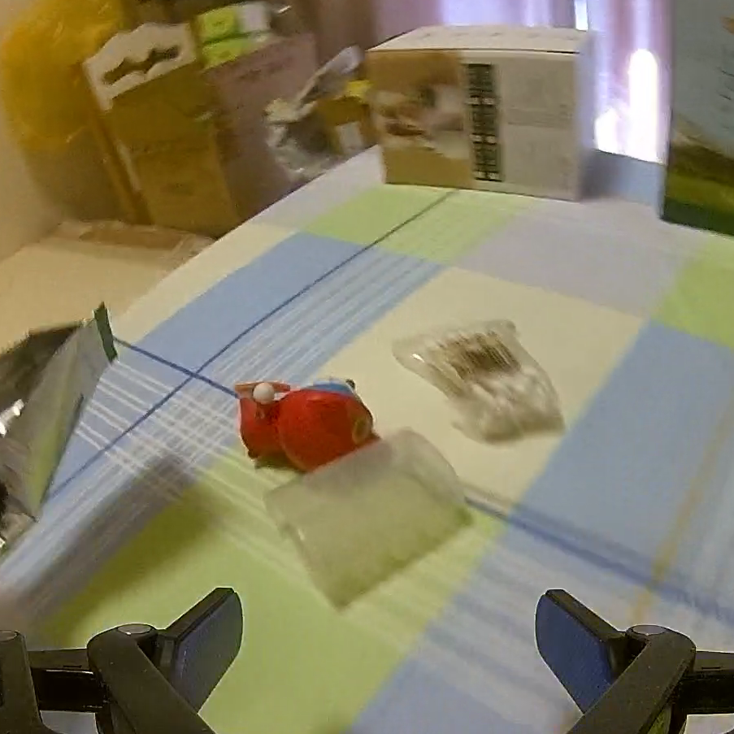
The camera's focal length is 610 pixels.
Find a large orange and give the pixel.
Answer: Not visible.
Would the red toy go between two walls 6 centimetres apart?
Answer: Yes.
Find a translucent white block and give the pixel.
Answer: (367, 519)
